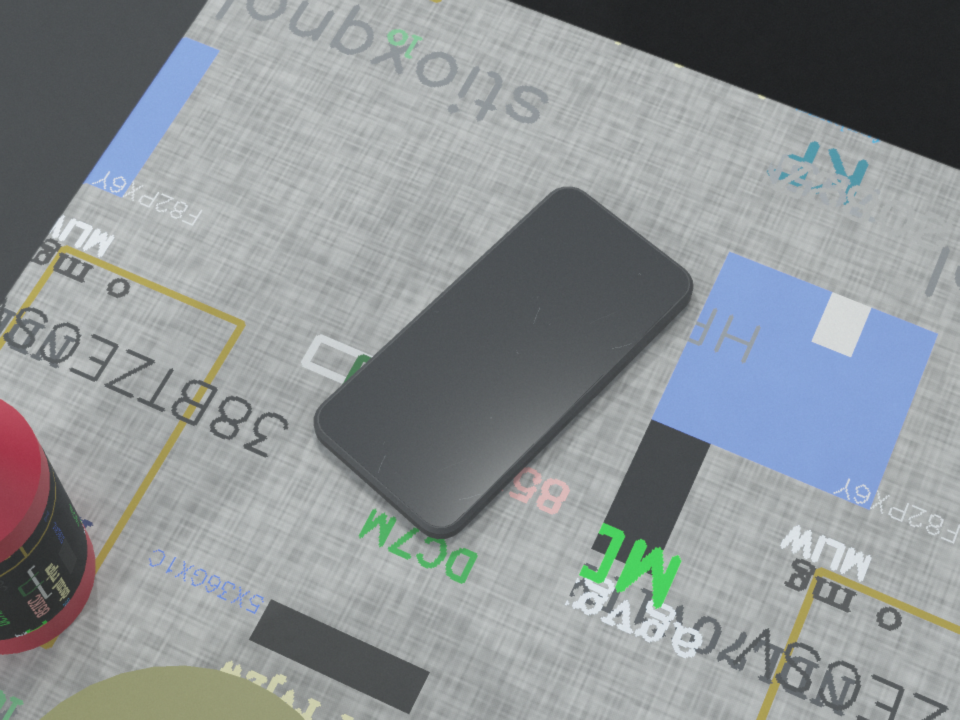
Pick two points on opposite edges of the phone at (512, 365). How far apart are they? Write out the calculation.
True size: about 6.8 cm
Endpoints: (441, 294), (569, 422)
Apparent size = sqrt((569 - 441)^2 + (422 - 294)^2) = 181 px
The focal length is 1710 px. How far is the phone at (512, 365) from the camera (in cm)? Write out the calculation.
Depth = focal length * true size / apparent size = 1710 * 6.8 / 181 = 64.2 cm
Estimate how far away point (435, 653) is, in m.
0.574
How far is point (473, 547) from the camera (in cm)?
59.2
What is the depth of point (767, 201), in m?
0.657
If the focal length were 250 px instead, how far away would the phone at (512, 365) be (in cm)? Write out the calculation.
Depth = focal length * true size / apparent size = 250 * 6.8 / 181 = 9.4 cm
